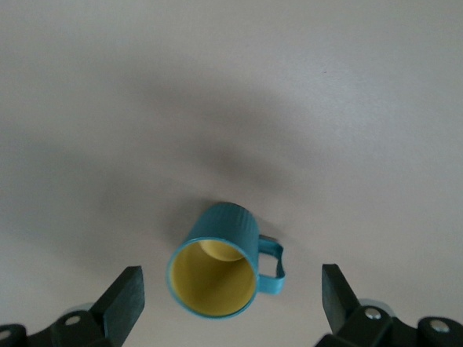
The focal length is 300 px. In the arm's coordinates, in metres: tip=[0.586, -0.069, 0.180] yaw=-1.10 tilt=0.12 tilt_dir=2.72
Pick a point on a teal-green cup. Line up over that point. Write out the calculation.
Teal-green cup: pixel (222, 262)
Going straight down, the gripper lands at: (256, 182)
Gap right in the image ≈ -0.041 m
Gap up in the image ≈ -0.096 m
Image right, in the arm's axes = (cos(yaw), sin(yaw)) = (cos(-1.10), sin(-1.10)) = (0.454, -0.891)
Image up, in the arm's axes = (-sin(yaw), cos(yaw)) = (0.891, 0.454)
Move = gap right × image right + gap up × image up = -0.041 × (0.454, -0.891) + (-0.096) × (0.891, 0.454) = (-0.104, -0.007) m
Goal = tip + move = (0.586, -0.069) + (-0.104, -0.007) = (0.482, -0.076) m
Distance to move = √((-0.104)² + (-0.007)²) = 0.104 m
Lined up before moving (within 0.02 m)? 0.104 ≥ 0.02, so no
